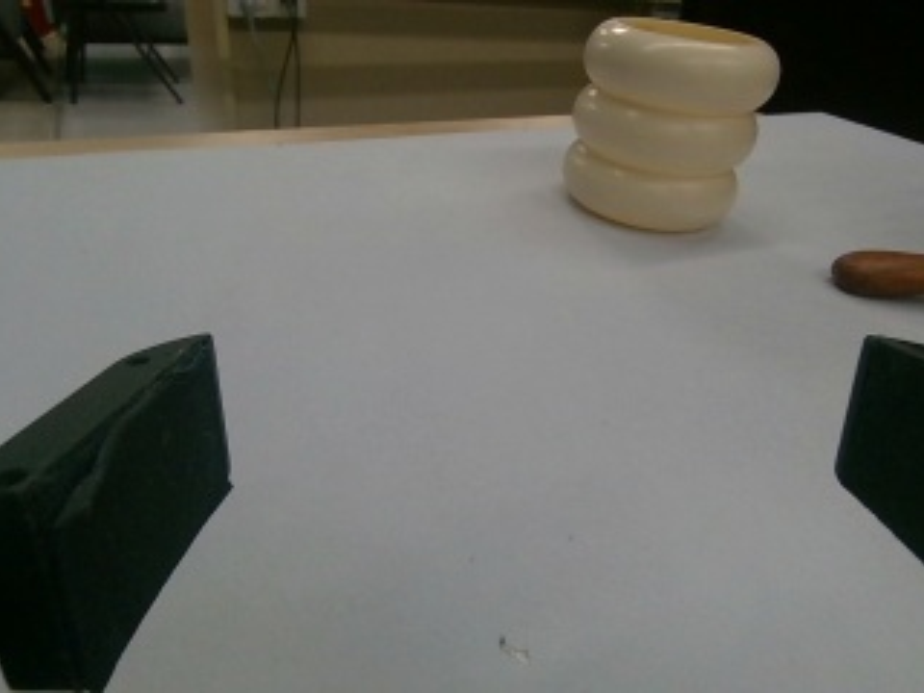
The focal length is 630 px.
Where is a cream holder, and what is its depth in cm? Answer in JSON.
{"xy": [682, 76], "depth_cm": 30.8}
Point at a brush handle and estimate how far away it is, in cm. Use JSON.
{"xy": [876, 272], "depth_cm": 30.5}
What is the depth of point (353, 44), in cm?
147.2
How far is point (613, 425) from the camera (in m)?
0.21
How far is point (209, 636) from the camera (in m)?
0.14
